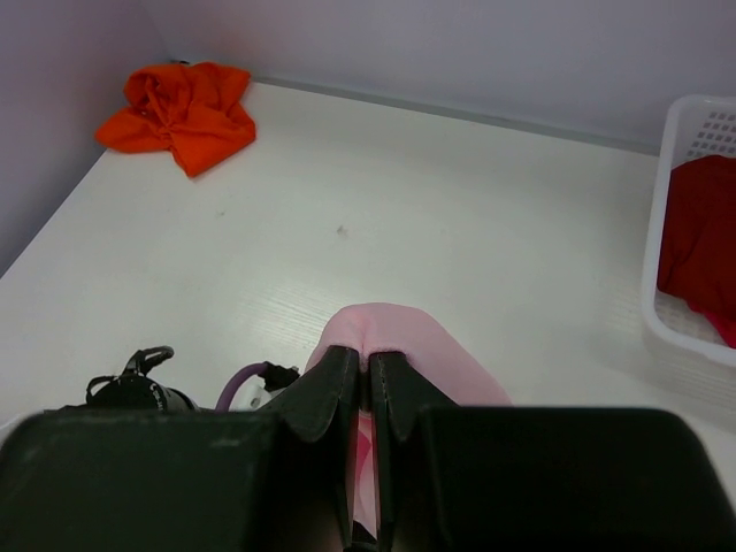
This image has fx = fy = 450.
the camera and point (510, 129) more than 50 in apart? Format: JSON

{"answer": false}

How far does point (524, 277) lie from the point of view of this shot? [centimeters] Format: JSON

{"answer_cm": 57.8}

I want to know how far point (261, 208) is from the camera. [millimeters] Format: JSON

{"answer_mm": 688}

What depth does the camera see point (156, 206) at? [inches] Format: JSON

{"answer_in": 28.3}

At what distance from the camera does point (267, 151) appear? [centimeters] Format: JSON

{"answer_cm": 74.4}

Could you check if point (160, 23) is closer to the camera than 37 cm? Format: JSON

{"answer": false}

